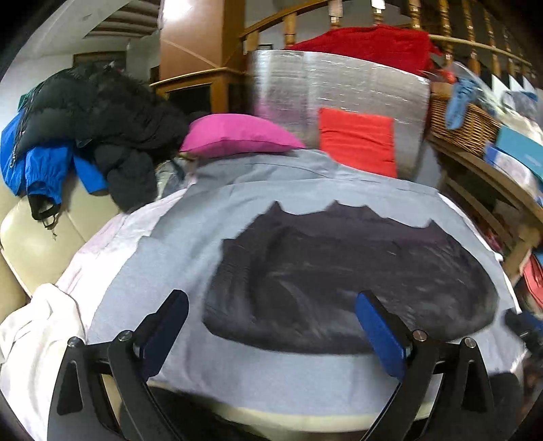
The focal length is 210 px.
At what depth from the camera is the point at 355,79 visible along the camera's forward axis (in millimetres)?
775

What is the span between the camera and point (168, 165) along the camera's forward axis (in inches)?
25.43

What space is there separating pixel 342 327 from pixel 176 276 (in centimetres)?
28.8

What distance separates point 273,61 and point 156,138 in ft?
2.451

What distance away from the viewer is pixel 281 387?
8.50 inches

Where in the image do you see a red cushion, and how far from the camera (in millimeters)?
(356, 143), 856 millimeters

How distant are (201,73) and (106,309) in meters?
1.005

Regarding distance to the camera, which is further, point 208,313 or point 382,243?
point 382,243

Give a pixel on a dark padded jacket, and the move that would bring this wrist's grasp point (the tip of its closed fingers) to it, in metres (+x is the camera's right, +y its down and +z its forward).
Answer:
(347, 277), offset (0.106, 0.025, 0.142)

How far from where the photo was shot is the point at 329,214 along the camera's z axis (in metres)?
0.440

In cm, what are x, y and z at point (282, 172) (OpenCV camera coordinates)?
(3.8, -20.9, 67.8)

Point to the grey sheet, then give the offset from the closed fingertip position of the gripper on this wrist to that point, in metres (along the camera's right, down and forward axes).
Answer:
(176, 244), offset (-0.204, -0.015, 0.290)

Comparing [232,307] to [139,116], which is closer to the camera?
[232,307]

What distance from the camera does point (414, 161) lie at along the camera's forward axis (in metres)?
0.948

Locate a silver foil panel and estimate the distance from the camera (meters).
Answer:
[338, 84], 0.822 meters

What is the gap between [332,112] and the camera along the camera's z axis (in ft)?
2.944

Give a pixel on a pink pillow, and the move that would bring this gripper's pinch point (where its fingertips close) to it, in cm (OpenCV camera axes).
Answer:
(238, 135), offset (-10.2, -34.7, 46.4)

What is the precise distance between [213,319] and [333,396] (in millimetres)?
187

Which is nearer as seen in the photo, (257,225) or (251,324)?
(251,324)

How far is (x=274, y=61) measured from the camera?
0.803 meters

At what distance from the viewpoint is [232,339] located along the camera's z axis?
24.8cm

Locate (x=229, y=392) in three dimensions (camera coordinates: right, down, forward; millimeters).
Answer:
(-54, 205, 211)
